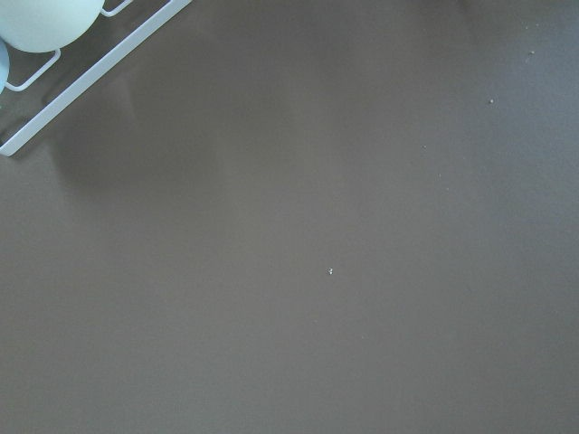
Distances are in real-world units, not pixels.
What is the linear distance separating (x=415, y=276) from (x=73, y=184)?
26.1 cm

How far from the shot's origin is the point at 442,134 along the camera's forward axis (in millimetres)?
309

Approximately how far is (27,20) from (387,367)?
30.4cm

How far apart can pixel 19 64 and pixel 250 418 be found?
318mm

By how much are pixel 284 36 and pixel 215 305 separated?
0.207m

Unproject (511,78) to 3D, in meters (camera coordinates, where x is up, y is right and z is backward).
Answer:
(0.105, 0.164, -0.310)

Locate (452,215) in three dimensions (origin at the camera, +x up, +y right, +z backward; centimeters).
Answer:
(0.3, 11.8, -30.5)

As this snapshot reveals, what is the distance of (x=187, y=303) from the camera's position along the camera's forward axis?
30.7 cm

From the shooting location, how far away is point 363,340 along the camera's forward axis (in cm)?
30.1

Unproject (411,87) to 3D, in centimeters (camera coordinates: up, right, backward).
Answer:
(9.8, 9.0, -31.2)

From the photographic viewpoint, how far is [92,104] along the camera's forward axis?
0.319m

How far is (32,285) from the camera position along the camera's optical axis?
12.24 inches

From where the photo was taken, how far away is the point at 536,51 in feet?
1.021

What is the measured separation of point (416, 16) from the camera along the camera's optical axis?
31.6 cm

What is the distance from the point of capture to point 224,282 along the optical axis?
0.307 m

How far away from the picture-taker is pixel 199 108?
316 millimetres

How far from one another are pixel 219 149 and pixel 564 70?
0.859 feet

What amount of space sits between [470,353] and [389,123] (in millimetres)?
176
